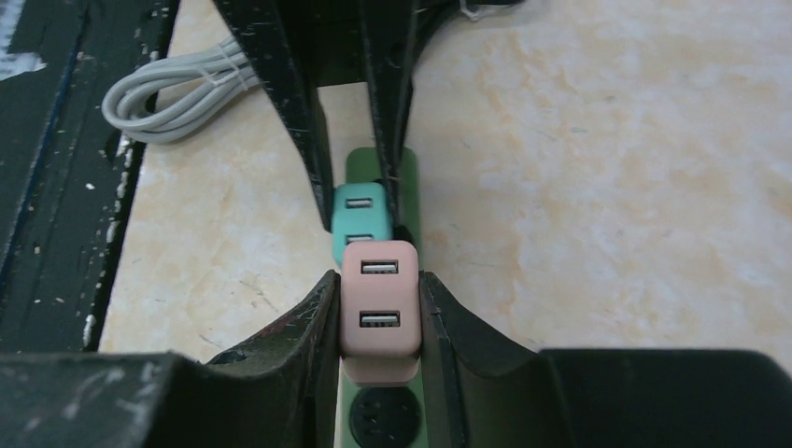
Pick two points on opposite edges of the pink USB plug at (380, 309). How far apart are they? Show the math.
Real span ~ 4.8 cm
Edges: (380, 241), (380, 385)
Span in pixels = 385 - 241 = 144 px
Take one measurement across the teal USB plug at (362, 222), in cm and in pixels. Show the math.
Real span ~ 2.7 cm
Edges: (332, 225), (389, 221)
Span in pixels = sqrt((389 - 332)**2 + (225 - 221)**2) = 57 px
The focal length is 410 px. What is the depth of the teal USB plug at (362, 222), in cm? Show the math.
Distance from the camera = focal length * real span / span in pixels = 410 * 2.7 / 57 = 19.4 cm
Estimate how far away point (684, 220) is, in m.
0.266
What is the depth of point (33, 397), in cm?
3.1
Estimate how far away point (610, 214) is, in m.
0.268
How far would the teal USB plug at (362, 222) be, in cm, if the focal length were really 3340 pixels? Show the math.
Distance from the camera = focal length * real span / span in pixels = 3340 * 2.7 / 57 = 158.2 cm
